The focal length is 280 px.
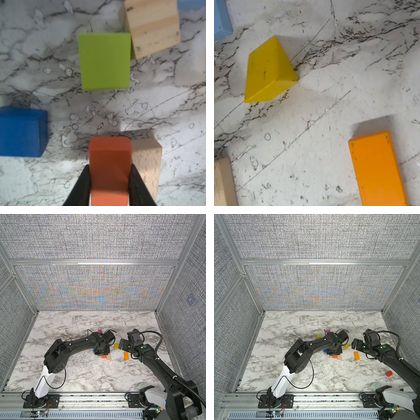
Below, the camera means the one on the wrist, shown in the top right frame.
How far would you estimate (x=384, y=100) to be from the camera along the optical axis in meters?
0.20

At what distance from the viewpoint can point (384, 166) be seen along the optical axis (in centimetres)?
19.2

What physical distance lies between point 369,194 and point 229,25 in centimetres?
16.4

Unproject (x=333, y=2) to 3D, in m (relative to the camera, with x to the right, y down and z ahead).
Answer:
(0.013, -0.074, 0.210)

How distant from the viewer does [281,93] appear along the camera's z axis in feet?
0.74

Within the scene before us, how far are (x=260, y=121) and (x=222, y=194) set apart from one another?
0.06 metres

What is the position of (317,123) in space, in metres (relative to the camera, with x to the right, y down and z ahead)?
(0.000, 0.013, 0.219)

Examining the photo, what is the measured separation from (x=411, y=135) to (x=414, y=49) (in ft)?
0.18

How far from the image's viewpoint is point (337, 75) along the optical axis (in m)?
0.21

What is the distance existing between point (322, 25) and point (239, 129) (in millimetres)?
105

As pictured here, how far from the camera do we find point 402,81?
0.20 m

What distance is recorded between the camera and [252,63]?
21.9cm

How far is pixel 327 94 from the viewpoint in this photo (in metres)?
0.21

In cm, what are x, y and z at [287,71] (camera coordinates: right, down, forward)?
(-2.2, -2.3, 20.5)

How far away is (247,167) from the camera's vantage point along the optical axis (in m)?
0.24

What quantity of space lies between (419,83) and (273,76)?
101mm

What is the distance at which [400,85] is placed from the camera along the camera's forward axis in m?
0.20
